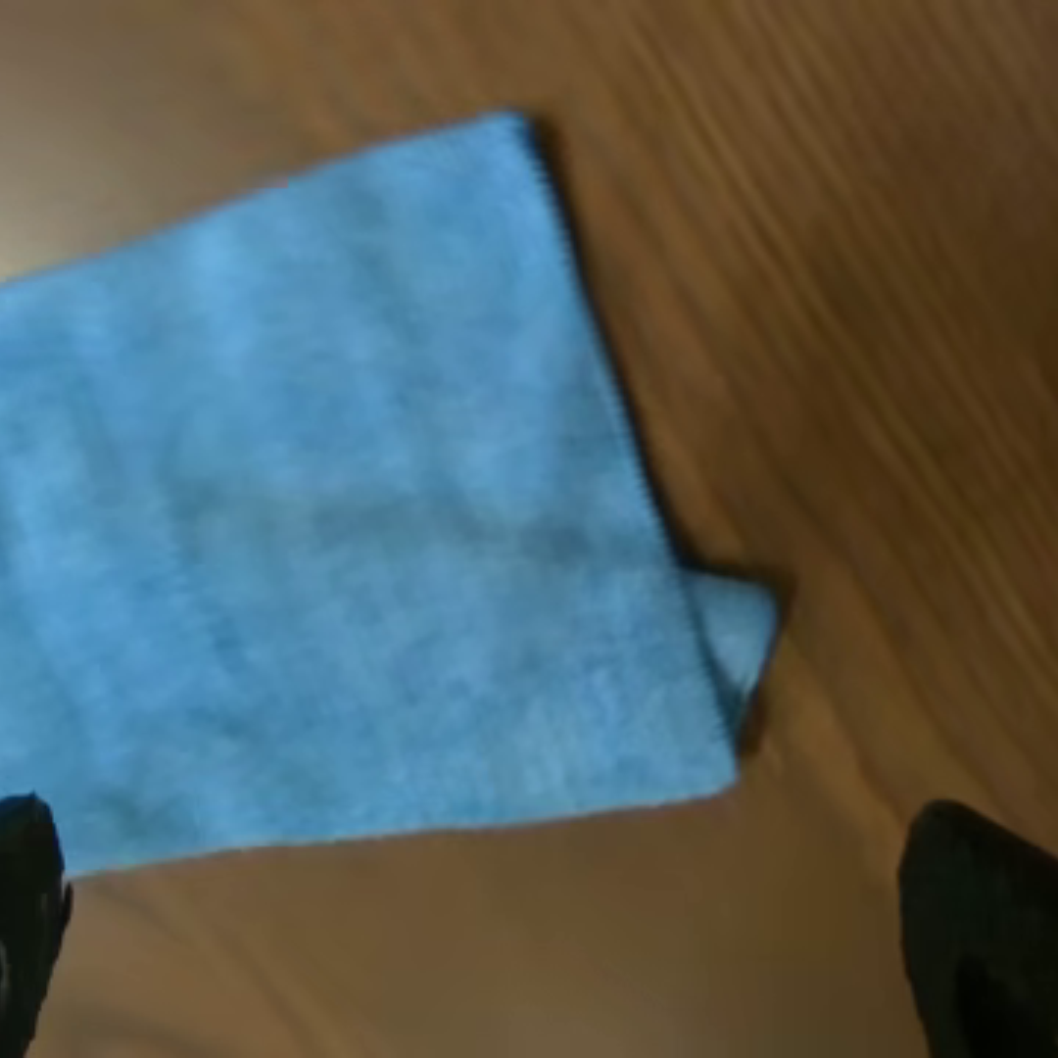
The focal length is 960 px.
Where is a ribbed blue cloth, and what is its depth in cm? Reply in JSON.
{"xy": [160, 539], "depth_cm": 26.5}
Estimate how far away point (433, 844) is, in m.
0.290
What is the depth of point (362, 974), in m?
0.299
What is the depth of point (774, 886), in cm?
29.8
